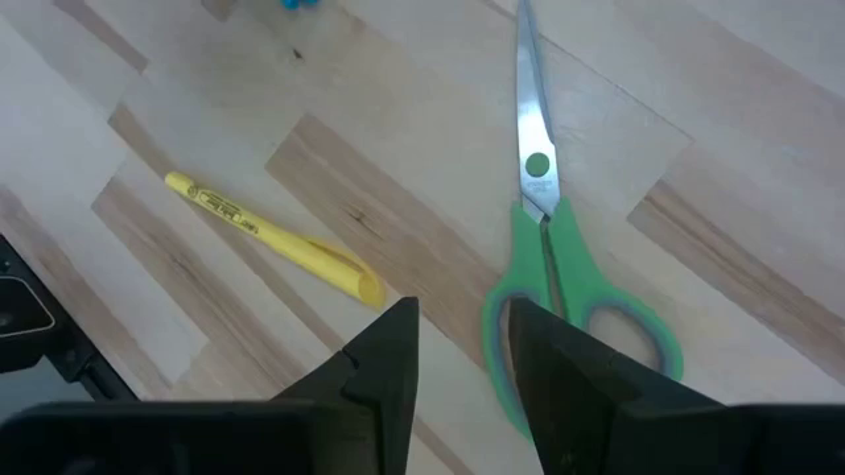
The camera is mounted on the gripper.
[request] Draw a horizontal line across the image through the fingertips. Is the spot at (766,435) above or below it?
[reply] below
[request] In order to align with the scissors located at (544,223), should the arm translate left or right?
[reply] right
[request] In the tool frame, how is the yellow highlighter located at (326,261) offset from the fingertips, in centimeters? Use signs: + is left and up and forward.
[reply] 5.6, -2.6, 9.1
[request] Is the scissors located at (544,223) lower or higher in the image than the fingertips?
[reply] higher
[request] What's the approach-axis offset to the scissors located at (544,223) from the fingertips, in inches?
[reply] 3.3
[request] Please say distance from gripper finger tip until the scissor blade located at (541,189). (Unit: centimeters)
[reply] 10.0
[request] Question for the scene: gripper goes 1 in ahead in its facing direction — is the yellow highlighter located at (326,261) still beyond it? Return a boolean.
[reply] true
